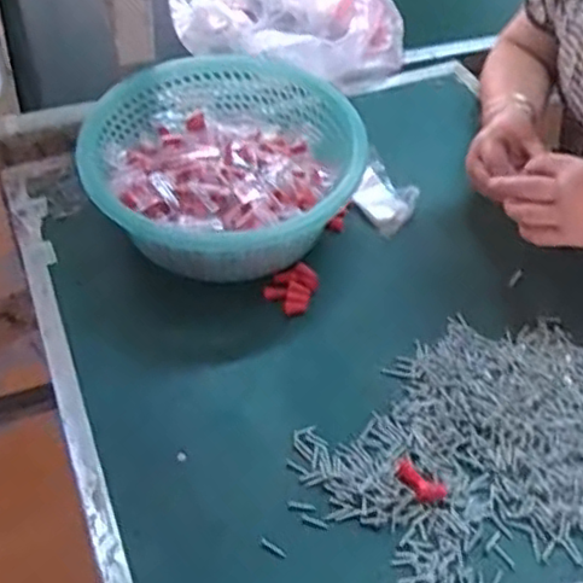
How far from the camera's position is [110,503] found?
61.3 cm

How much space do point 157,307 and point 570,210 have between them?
0.386m

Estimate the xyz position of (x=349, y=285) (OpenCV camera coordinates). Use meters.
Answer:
(0.057, -0.008, 0.759)

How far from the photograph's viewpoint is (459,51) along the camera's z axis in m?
1.019

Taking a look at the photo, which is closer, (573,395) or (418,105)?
(573,395)

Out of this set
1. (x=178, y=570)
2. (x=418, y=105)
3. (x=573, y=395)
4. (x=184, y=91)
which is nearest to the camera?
(x=178, y=570)

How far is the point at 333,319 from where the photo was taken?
730mm

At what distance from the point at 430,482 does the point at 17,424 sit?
3.124 feet

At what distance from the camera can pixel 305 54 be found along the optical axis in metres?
0.892

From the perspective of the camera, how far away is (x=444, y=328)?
28.36 inches

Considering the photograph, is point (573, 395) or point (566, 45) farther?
point (566, 45)

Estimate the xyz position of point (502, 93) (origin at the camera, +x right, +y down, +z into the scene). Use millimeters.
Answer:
(251, -237, 894)

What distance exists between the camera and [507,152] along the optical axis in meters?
0.751

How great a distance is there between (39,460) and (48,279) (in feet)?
2.289

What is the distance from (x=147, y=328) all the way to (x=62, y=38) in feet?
4.055

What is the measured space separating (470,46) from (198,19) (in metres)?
0.382

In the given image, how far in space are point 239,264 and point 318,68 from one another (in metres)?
0.332

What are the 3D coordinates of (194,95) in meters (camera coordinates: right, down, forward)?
(-0.107, -0.217, 0.821)

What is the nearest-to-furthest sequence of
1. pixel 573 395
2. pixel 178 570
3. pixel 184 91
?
pixel 178 570 → pixel 573 395 → pixel 184 91

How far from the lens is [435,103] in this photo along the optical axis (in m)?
0.978

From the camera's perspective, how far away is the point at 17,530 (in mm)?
1310

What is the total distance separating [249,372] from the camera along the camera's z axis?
69.2 centimetres
